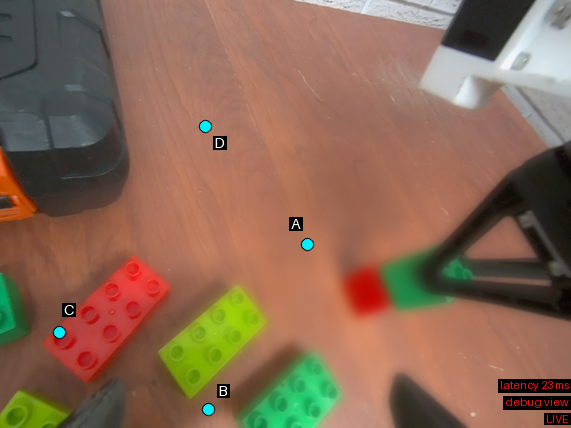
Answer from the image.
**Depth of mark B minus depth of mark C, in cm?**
3.0 cm.

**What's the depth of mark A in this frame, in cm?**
24.6 cm.

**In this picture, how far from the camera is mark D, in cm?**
26.4 cm.

